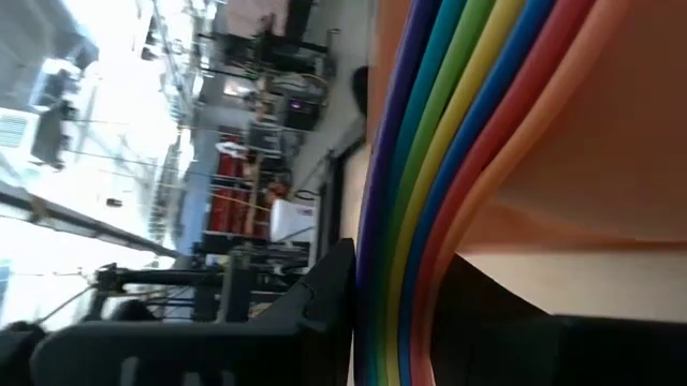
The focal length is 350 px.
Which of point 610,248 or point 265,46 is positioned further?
point 265,46

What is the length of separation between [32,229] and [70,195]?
55.0 cm

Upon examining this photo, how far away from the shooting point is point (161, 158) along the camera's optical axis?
14.172ft

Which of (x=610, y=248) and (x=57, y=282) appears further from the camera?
(x=57, y=282)

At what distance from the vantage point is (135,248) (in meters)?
4.089

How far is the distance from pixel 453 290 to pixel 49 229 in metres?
3.846

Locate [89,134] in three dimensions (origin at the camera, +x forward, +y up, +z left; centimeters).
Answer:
(349.9, 62.6, 264.0)

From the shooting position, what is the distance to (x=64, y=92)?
3.281m

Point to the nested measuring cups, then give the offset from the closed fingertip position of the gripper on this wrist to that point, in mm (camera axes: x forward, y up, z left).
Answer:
[451,129], offset (-43, 31, -9)

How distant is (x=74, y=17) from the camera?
3462mm

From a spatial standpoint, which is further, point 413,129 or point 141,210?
point 141,210

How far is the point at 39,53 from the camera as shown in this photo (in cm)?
306.1

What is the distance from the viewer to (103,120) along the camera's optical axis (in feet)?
12.232

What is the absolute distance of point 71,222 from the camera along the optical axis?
120.87 inches

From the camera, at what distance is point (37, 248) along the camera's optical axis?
278.5 cm

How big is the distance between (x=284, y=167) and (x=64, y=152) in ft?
7.826

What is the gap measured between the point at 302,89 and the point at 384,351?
472.5 cm

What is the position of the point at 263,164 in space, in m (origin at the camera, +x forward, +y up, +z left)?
(4.714, 0.425, 1.151)
